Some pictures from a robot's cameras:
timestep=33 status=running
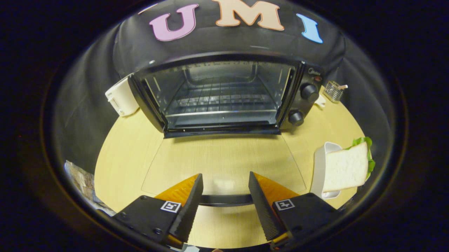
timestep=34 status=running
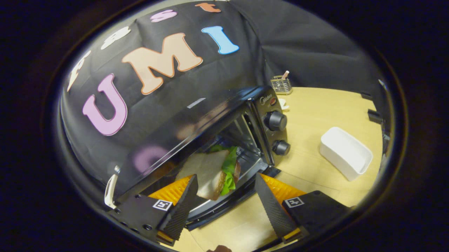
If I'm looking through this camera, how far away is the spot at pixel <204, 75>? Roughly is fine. 55 cm
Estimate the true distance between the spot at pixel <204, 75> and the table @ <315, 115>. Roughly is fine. 57 cm
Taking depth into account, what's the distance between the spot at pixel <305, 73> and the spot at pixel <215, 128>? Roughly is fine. 99 cm
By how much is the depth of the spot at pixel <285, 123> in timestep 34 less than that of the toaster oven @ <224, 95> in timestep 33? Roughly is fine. 16 cm
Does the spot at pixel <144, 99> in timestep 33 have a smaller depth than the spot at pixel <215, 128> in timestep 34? no
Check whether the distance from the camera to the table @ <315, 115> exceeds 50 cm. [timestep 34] no
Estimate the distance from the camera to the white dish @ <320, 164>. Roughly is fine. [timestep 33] 16 cm
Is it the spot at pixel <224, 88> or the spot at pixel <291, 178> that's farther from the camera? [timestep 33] the spot at pixel <224, 88>
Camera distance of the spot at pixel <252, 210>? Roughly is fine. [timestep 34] 17 cm
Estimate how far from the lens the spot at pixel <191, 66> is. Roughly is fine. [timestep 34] 50 cm
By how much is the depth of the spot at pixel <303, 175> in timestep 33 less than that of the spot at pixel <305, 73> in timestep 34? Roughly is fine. 48 cm
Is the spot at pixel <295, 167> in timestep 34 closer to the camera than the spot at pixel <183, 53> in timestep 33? no
